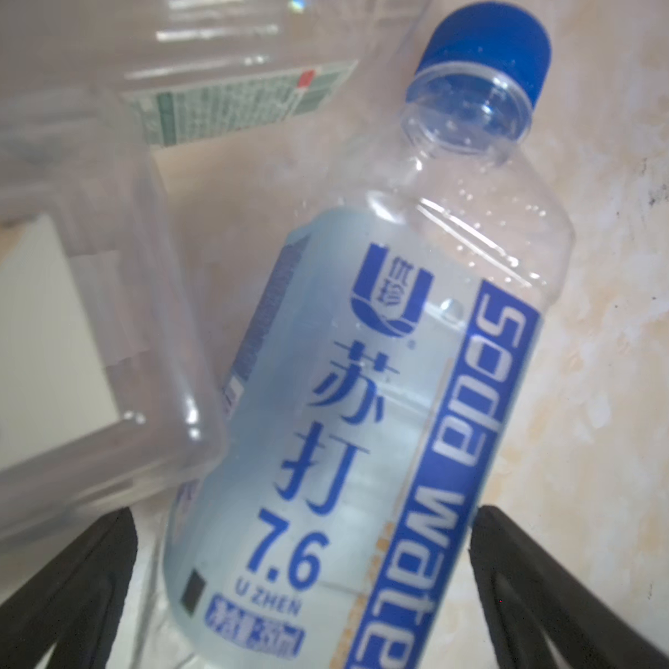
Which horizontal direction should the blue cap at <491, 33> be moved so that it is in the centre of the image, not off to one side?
Left

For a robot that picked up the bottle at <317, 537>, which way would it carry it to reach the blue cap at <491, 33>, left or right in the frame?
Right

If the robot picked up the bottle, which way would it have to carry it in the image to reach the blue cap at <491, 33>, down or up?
Up

